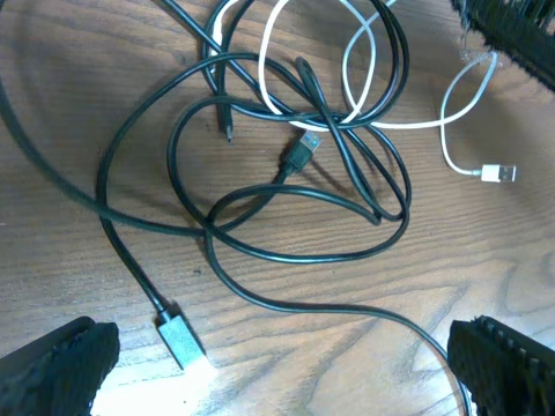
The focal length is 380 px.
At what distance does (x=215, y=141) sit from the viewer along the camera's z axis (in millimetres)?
234

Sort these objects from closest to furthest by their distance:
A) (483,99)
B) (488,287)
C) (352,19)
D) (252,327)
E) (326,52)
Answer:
1. (252,327)
2. (326,52)
3. (352,19)
4. (488,287)
5. (483,99)

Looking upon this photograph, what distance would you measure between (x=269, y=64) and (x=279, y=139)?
0.05m

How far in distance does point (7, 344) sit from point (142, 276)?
6.3 centimetres

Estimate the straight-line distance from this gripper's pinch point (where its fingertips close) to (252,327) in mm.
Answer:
137

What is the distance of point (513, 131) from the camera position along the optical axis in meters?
0.42

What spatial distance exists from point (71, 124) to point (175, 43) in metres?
0.08

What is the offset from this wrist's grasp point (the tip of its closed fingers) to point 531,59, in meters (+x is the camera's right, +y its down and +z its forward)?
(0.090, -0.087, 0.037)

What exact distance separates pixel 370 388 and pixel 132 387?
6.29 inches

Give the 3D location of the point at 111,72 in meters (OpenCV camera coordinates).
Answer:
(-0.093, -0.076, 0.210)

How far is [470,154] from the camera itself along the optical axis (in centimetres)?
37.0

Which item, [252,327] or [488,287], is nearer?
[252,327]

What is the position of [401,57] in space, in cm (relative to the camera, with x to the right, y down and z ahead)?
(11.4, -13.9, 34.2)

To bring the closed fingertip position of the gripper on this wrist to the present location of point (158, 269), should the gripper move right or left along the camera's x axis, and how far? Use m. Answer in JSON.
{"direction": "left", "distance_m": 0.065}

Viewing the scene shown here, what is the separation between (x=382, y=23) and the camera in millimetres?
336

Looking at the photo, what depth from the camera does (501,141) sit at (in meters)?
0.40

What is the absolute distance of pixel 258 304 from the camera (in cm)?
22.9

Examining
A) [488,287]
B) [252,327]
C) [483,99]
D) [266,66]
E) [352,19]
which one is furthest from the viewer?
[483,99]

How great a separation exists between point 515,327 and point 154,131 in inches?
14.58

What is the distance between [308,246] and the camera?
0.26 meters

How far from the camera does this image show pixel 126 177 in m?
0.20

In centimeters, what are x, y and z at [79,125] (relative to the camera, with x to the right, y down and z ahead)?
(-10.4, -4.3, 19.7)

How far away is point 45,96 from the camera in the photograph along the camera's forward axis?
0.19 metres

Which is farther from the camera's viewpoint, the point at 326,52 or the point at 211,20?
the point at 326,52

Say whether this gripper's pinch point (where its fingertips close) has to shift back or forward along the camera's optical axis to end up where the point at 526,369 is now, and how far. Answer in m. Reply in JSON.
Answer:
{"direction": "back", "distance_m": 0.022}

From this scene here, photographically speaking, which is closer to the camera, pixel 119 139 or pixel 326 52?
pixel 119 139

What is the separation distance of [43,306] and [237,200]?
116 millimetres
